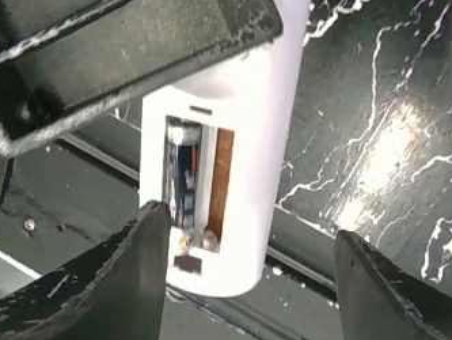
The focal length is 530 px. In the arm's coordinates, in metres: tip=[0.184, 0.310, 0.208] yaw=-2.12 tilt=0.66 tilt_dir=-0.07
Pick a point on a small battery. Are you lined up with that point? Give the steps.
Small battery: pixel (183, 138)
Where the gripper would land if lowered vertically: (274, 219)
Error right in the picture ≈ -0.023 m
Error up in the picture ≈ 0.027 m
Picture right, in the arm's axes = (cos(yaw), sin(yaw)) = (cos(-2.12), sin(-2.12)) = (-0.522, -0.853)
Picture up, in the arm's axes = (-sin(yaw), cos(yaw)) = (0.853, -0.522)
Move = error right × picture right + error up × picture up = -0.023 × (-0.522, -0.853) + 0.027 × (0.853, -0.522) = (0.035, 0.006) m
New position = tip + move = (0.184, 0.310) + (0.035, 0.006) = (0.219, 0.316) m
Distance to move = √(0.035² + 0.006²) = 0.036 m
Lined up (within 0.02 m)? 0.036 ≥ 0.02, so no
